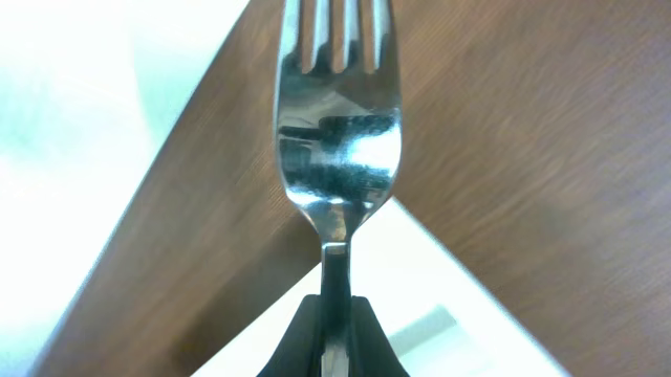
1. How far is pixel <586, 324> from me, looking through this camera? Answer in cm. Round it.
around 22 cm
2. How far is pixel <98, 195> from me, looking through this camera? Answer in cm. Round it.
around 34 cm
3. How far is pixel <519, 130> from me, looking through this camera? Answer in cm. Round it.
around 21 cm
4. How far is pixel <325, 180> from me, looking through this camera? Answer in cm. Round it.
around 8 cm
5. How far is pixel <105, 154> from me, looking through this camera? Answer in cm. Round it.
around 30 cm
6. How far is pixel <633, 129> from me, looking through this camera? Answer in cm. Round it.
around 18 cm
